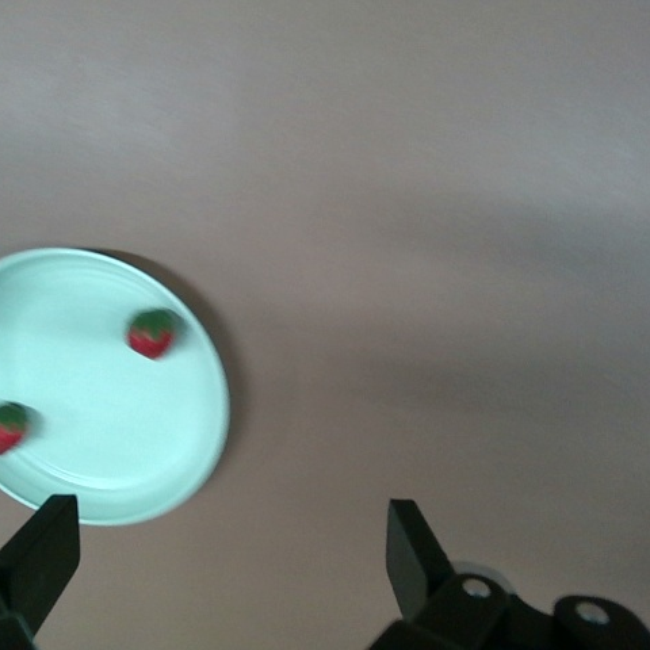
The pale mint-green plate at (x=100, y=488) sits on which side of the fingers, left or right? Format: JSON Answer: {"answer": "left"}
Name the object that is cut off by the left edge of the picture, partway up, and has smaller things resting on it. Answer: It is a pale mint-green plate.
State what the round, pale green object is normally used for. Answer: Holding or serving food.
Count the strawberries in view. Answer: There are two strawberries.
